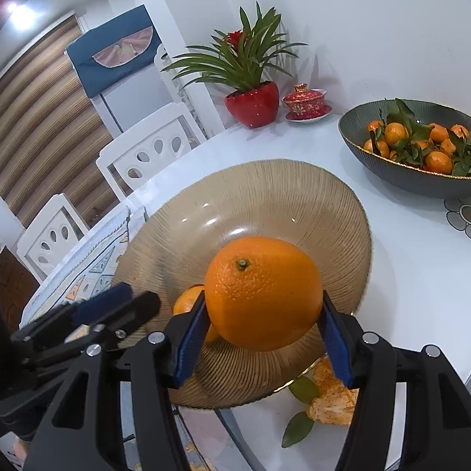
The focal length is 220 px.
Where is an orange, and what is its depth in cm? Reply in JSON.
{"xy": [263, 285], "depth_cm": 8.4}
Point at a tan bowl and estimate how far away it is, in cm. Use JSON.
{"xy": [299, 203], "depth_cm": 24.9}
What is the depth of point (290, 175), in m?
0.250
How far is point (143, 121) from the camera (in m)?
0.591
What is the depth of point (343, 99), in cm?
44.2
